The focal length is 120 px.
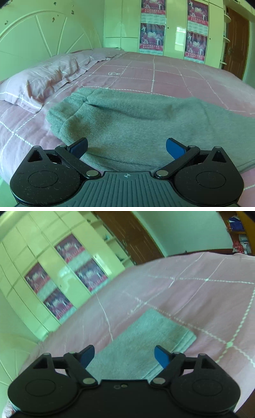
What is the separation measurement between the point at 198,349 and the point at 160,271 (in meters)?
0.418

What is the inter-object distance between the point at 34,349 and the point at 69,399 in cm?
166.2

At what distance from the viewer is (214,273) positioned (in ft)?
0.817

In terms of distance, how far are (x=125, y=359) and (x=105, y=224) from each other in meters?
2.626

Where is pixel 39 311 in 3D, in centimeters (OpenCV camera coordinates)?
(-144.7, -14.4, 164.7)

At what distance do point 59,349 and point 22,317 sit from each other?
5.818ft

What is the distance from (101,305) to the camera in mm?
646

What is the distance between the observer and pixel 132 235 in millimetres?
2069

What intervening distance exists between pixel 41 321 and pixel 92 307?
5.048 ft

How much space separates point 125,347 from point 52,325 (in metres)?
2.009

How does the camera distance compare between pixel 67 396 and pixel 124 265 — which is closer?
pixel 67 396

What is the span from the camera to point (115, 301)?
53.4 centimetres

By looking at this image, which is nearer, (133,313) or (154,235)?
(133,313)

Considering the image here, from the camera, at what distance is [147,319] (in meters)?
0.248

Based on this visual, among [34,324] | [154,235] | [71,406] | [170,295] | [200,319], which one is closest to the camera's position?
[71,406]

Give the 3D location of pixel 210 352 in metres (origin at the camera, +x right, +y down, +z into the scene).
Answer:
(0.130, 0.049, 0.142)

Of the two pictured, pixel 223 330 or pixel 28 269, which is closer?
pixel 223 330

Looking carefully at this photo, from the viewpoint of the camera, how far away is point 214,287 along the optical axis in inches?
8.58

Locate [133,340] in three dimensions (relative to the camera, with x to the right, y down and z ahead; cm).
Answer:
(1.6, 3.9, 22.2)

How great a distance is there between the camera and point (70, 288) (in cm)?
172.6

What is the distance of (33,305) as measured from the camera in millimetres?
1579

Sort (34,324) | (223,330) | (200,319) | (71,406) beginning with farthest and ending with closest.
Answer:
(34,324) → (200,319) → (223,330) → (71,406)

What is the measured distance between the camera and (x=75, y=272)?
167.9cm
